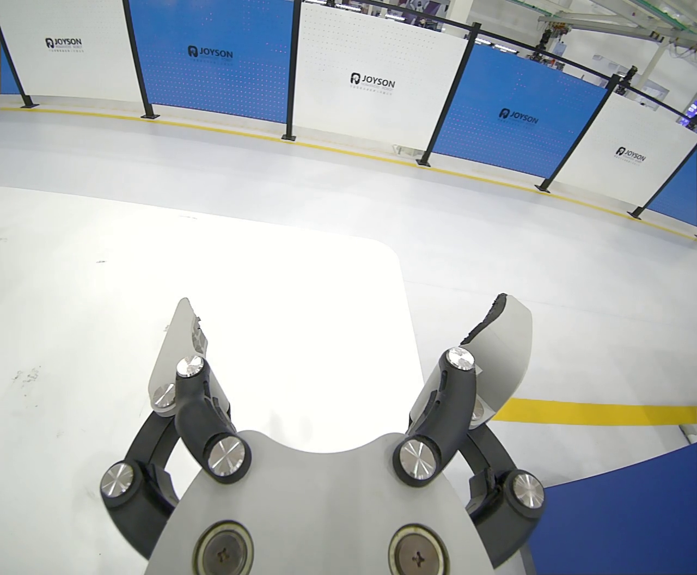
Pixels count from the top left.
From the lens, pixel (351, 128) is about 2.46m away.
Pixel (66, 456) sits 0.21m from the camera.
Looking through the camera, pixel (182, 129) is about 2.39m away.
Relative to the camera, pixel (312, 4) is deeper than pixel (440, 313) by 0.53m.
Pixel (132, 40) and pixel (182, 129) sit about 0.79m from each other.
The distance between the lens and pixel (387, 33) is 1.92m.
